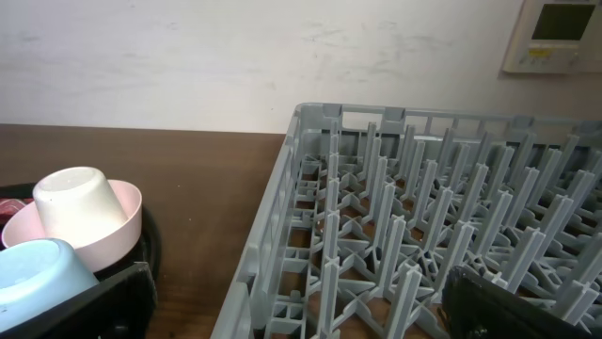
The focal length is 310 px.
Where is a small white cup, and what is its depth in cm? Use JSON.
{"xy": [82, 215], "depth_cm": 29.6}
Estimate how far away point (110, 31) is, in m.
0.55
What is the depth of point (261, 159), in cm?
52.7
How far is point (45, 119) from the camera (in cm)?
63.7
